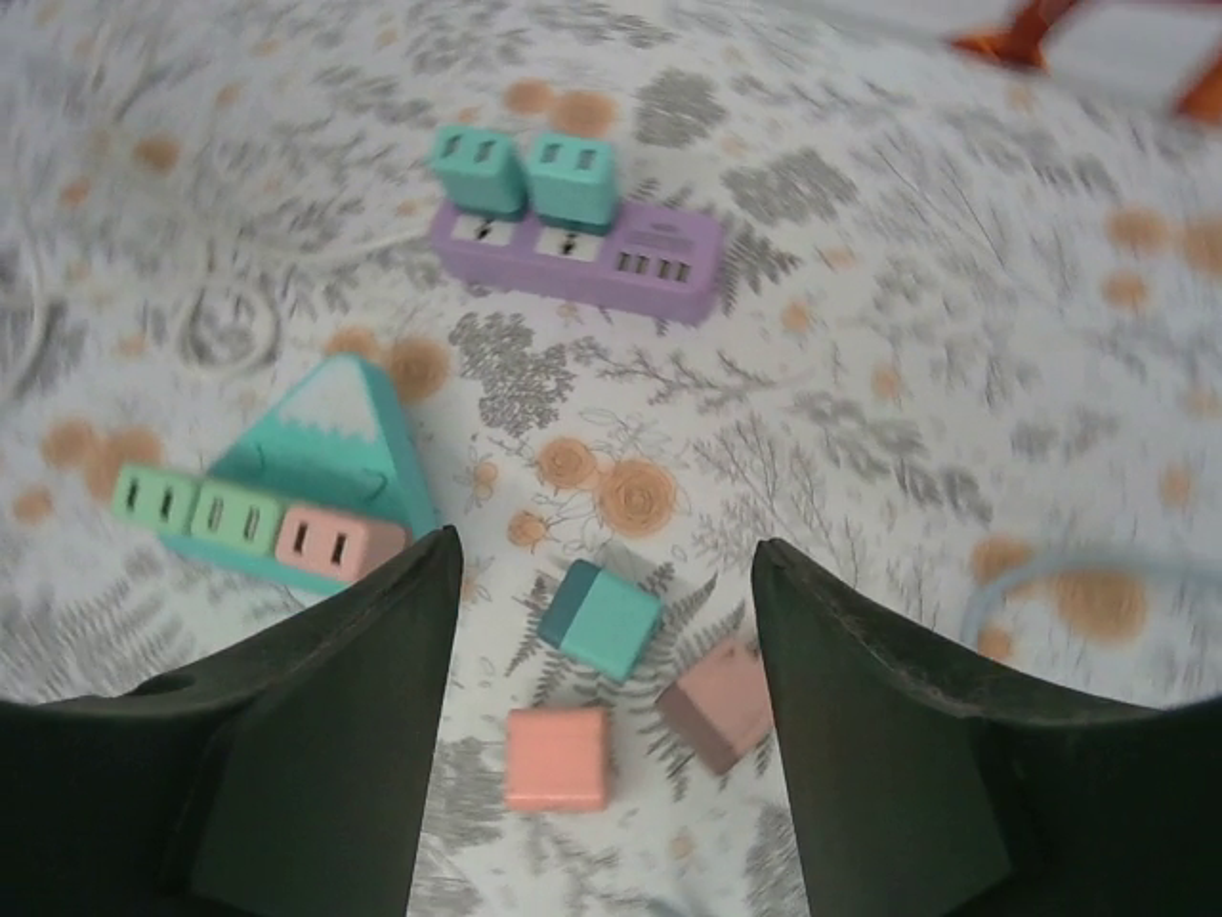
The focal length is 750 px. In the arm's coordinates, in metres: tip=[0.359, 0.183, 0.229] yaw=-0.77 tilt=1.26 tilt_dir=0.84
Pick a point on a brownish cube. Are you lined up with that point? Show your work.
Brownish cube: at (720, 705)
Spot straight below the gripper: (670, 671)
Error right in the image ≈ 0.022 m
Error up in the image ≈ -0.017 m
Image right, in the arm's axes = (cos(yaw), sin(yaw)) = (cos(-0.77), sin(-0.77)) = (0.718, -0.696)
Image up, in the arm's axes = (-sin(yaw), cos(yaw)) = (0.696, 0.718)
Move = error right * image right + error up * image up = 0.022 * (0.718, -0.696) + (-0.017) * (0.696, 0.718) = (0.004, -0.028) m
Goal = tip + move = (0.359, 0.183) + (0.004, -0.028) = (0.363, 0.155) m
Length of the move = sqrt(0.004^2 + (-0.028)^2) = 0.028 m
Lined up (within 0.02 m)? 0.028 >= 0.02, so no
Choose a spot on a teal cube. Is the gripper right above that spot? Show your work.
Teal cube: at (602, 619)
Spot straight below the gripper: (670, 671)
Error right in the image ≈ -0.028 m
Error up in the image ≈ 0.020 m
Image right, in the arm's axes = (cos(yaw), sin(yaw)) = (cos(-0.77), sin(-0.77)) = (0.718, -0.696)
Image up, in the arm's axes = (-sin(yaw), cos(yaw)) = (0.696, 0.718)
Move = error right * image right + error up * image up = -0.028 * (0.718, -0.696) + 0.020 * (0.696, 0.718) = (-0.006, 0.034) m
Goal = tip + move = (0.359, 0.183) + (-0.006, 0.034) = (0.353, 0.217) m
Length of the move = sqrt((-0.006)^2 + 0.034^2) = 0.035 m
Lined up (within 0.02 m)? 0.035 >= 0.02, so no
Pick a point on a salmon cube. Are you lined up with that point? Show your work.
Salmon cube: at (558, 759)
Spot straight below the gripper: (670, 671)
Error right in the image ≈ -0.047 m
Error up in the image ≈ -0.038 m
Image right, in the arm's axes = (cos(yaw), sin(yaw)) = (cos(-0.77), sin(-0.77)) = (0.718, -0.696)
Image up, in the arm's axes = (-sin(yaw), cos(yaw)) = (0.696, 0.718)
Move = error right * image right + error up * image up = -0.047 * (0.718, -0.696) + (-0.038) * (0.696, 0.718) = (-0.060, 0.005) m
Goal = tip + move = (0.359, 0.183) + (-0.060, 0.005) = (0.299, 0.188) m
Length of the move = sqrt((-0.060)^2 + 0.005^2) = 0.060 m
Lined up (within 0.02 m)? 0.060 >= 0.02, so no
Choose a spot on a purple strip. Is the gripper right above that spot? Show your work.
Purple strip: at (600, 264)
Spot straight below the gripper: (670, 671)
Error right in the image ≈ -0.029 m
Error up in the image ≈ 0.203 m
Image right, in the arm's axes = (cos(yaw), sin(yaw)) = (cos(-0.77), sin(-0.77)) = (0.718, -0.696)
Image up, in the arm's axes = (-sin(yaw), cos(yaw)) = (0.696, 0.718)
Move = error right * image right + error up * image up = -0.029 * (0.718, -0.696) + 0.203 * (0.696, 0.718) = (0.120, 0.166) m
Goal = tip + move = (0.359, 0.183) + (0.120, 0.166) = (0.479, 0.349) m
Length of the move = sqrt(0.120^2 + 0.166^2) = 0.205 m
Lined up (within 0.02 m)? 0.205 >= 0.02, so no
